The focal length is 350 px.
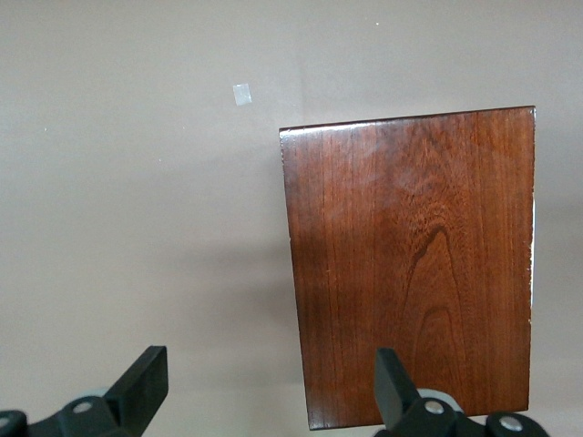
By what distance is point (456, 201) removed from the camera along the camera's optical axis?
0.362 metres

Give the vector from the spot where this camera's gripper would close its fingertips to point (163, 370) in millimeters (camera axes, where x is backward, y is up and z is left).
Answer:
(18, 1, 44)

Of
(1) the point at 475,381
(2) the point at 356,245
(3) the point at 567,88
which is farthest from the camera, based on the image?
(3) the point at 567,88

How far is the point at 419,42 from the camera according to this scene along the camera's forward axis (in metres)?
0.531

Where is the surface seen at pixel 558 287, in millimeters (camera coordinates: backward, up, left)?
(-599, -111, -453)

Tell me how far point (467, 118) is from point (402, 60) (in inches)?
9.29

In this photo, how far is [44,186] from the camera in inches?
22.27

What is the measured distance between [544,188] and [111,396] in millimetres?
662

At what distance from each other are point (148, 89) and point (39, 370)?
0.525 metres

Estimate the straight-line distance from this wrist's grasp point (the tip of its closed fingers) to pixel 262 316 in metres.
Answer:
0.452

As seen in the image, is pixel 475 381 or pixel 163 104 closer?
pixel 475 381

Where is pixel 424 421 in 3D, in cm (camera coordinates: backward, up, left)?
(-9.8, -5.5, -3.6)

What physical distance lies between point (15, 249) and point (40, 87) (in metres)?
0.268

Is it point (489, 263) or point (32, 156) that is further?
point (32, 156)

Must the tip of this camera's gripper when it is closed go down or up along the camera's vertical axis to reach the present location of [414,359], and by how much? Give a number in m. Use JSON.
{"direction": "down", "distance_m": 0.090}

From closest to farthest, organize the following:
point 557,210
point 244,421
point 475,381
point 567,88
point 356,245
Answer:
point 356,245 → point 475,381 → point 567,88 → point 557,210 → point 244,421

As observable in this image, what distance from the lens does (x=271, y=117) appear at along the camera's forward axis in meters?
0.549

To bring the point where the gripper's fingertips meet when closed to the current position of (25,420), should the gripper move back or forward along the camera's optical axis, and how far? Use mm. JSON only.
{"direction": "back", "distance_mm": 60}

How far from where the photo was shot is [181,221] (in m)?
0.576

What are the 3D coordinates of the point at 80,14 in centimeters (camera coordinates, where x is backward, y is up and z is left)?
(-52.3, 31.1, 31.9)

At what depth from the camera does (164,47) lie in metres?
0.531

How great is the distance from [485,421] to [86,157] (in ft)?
2.034

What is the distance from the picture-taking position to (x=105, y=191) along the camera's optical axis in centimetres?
56.7

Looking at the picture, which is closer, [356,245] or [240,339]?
[356,245]

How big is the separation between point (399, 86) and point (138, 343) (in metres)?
0.609

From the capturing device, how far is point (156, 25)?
52.5 centimetres

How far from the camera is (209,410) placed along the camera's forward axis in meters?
0.634
